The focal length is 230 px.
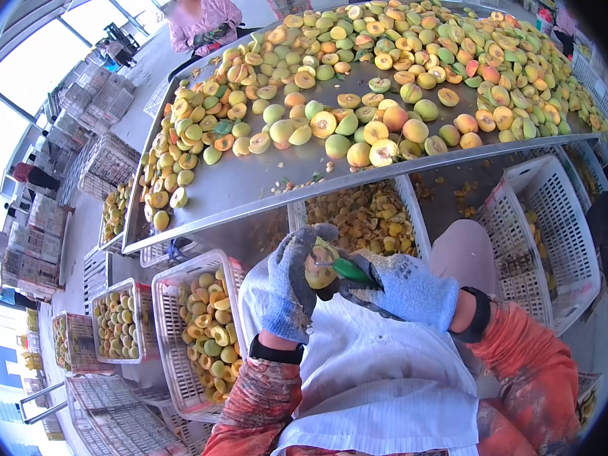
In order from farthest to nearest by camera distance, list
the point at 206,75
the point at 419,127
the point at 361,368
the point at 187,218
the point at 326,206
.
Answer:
the point at 206,75
the point at 326,206
the point at 187,218
the point at 419,127
the point at 361,368

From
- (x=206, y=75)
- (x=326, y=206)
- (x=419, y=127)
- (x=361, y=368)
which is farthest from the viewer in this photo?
(x=206, y=75)

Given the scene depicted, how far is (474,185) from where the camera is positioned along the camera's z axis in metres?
0.82

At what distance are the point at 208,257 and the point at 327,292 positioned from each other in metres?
0.51

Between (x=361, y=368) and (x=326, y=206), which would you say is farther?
(x=326, y=206)

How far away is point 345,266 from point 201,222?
397 millimetres

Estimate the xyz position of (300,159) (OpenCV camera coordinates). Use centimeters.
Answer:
(-0.8, -17.2, 57.0)

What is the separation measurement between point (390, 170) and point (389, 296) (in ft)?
0.94

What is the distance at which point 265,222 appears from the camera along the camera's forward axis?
100.8 centimetres

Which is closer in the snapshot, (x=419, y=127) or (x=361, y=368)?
(x=361, y=368)

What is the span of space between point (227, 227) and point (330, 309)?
0.66 m

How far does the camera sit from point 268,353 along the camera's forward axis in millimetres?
245

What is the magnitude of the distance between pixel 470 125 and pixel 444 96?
0.363ft

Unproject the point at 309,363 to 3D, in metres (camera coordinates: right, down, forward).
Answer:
(0.014, 0.253, 0.384)

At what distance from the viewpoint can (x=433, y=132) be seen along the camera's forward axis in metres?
0.48

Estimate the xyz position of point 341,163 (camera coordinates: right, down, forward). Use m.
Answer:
(0.088, -0.151, 0.527)

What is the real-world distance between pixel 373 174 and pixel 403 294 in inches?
11.13

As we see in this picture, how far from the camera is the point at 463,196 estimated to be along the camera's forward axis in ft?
2.62

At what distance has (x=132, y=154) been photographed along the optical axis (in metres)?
1.27

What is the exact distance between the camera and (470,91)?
49.6 cm

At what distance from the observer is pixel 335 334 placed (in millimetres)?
420

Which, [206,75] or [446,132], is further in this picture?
[206,75]

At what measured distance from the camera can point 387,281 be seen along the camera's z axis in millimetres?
227
